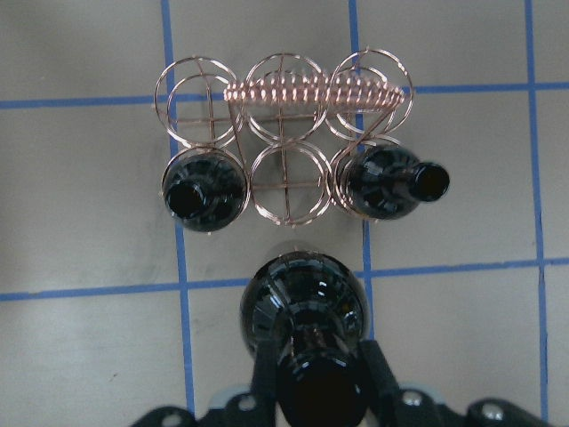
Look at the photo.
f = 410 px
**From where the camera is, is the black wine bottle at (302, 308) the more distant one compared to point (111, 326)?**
no

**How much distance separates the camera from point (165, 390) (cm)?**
about 52.6 cm

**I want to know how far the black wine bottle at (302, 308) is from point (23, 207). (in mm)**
about 462 mm

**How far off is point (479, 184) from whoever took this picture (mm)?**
about 545 mm

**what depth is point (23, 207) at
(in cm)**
about 50.6 cm

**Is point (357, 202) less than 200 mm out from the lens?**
no

